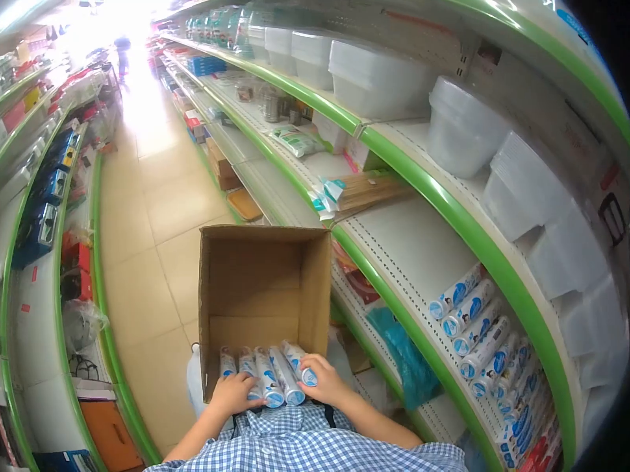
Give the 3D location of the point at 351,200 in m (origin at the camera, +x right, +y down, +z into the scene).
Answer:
(0.094, -0.089, 0.605)

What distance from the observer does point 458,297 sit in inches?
18.84

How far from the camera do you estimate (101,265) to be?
110.3 centimetres

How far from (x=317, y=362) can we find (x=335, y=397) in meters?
0.084

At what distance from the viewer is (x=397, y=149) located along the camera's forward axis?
0.354 m

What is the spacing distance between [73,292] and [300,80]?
1.446 m

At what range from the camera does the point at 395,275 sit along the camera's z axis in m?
0.538

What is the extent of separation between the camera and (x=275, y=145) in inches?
30.15

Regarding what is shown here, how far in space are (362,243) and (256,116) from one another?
0.694 meters

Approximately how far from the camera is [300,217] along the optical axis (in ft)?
3.076

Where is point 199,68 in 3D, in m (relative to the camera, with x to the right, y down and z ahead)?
(-0.704, -1.117, 1.169)

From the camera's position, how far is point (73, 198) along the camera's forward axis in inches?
44.66

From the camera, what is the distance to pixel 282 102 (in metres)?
0.879

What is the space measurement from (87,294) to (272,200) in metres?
1.129

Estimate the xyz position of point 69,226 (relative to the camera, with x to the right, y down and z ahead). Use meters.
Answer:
(-1.636, -0.079, 0.991)

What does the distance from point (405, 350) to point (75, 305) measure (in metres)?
1.462

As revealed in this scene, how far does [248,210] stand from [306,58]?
1.034 m

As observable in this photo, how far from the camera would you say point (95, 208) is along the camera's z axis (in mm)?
1257
